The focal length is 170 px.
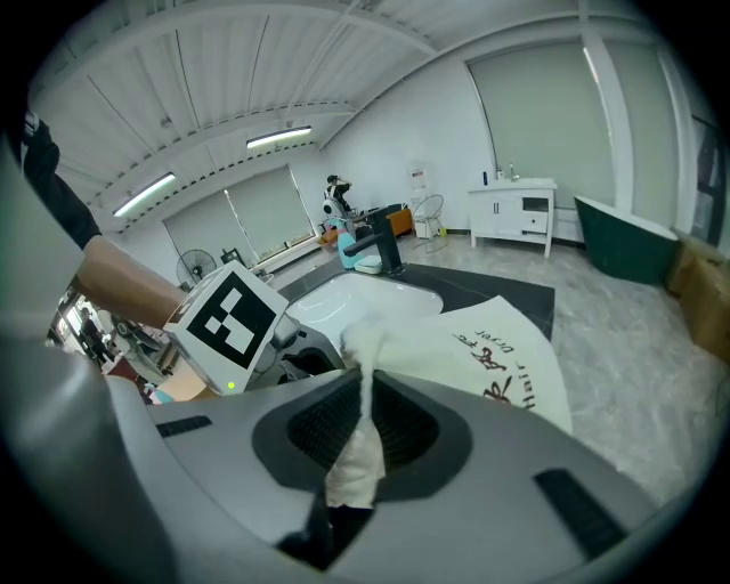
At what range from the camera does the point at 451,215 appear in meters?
2.512

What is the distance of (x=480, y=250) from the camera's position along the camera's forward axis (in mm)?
1932

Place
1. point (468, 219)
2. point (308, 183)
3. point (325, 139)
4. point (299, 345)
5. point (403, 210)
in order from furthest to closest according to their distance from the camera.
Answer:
1. point (308, 183)
2. point (325, 139)
3. point (403, 210)
4. point (468, 219)
5. point (299, 345)

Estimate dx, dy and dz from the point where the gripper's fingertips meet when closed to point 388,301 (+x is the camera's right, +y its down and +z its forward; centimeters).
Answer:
(6.2, -2.0, 32.9)

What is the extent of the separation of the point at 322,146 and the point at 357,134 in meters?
1.489

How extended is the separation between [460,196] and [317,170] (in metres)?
3.905

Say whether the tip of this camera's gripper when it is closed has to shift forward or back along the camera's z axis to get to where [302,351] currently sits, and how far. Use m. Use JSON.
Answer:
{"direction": "forward", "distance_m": 0.071}

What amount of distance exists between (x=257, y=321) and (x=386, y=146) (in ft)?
12.076

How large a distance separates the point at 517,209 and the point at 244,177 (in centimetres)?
534.5

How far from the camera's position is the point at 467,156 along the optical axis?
181.9 cm

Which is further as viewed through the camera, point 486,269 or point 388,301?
point 486,269

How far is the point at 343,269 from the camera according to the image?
0.665 m

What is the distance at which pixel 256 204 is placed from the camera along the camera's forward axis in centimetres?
373.5

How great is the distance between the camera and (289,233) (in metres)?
4.415

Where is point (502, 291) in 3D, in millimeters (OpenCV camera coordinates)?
(262, 5, 284)

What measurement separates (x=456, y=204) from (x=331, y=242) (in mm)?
2851

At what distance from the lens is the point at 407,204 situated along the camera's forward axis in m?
3.079

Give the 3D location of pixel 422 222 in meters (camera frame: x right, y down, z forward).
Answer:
(0.866, -1.027, 2.525)

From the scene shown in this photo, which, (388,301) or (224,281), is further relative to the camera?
(388,301)

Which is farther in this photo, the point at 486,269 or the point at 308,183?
the point at 308,183

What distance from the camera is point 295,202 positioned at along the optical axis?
13.943ft

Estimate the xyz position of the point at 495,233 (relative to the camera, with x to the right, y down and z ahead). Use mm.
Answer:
(1540, -667, 1739)

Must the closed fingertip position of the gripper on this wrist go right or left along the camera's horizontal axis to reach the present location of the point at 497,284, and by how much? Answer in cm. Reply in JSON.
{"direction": "right", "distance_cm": 27.5}

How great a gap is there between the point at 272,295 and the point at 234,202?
5092 mm

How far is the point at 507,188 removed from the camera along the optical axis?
1.369 meters

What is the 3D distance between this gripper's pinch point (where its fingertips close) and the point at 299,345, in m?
0.098

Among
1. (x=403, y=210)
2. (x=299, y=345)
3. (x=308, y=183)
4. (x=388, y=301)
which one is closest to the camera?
(x=299, y=345)
